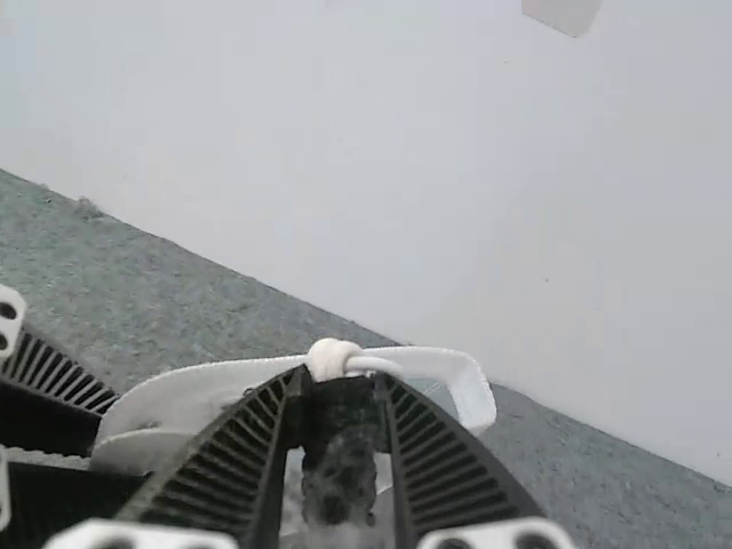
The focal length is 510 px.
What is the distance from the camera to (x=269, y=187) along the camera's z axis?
55.8 cm

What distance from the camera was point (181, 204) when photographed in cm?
59.1

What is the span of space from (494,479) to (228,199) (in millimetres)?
537

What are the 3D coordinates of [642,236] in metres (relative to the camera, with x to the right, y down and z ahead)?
(0.230, -0.034, 0.449)

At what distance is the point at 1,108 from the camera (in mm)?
585

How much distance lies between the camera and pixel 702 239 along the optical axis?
0.435 meters

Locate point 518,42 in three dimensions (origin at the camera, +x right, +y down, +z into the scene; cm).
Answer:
(11.8, -19.4, 43.3)

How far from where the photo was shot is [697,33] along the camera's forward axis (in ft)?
1.291

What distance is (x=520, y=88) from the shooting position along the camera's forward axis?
0.442 m

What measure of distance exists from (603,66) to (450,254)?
0.209 m

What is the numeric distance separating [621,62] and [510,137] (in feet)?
0.333

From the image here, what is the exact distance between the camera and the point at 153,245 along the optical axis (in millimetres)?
590

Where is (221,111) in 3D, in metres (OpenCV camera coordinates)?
(-0.162, -0.170, 0.539)

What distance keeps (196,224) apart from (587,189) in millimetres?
418

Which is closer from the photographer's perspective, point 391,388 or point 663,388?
point 391,388

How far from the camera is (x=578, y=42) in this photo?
0.420 m

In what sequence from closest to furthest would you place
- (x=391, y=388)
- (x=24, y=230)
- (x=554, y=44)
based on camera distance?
(x=391, y=388)
(x=554, y=44)
(x=24, y=230)

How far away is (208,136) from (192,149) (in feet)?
0.083

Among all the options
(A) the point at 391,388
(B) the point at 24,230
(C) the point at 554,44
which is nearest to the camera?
(A) the point at 391,388

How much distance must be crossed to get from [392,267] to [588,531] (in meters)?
0.294

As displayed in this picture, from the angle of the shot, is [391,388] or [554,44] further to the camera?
[554,44]

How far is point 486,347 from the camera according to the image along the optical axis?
0.539 meters
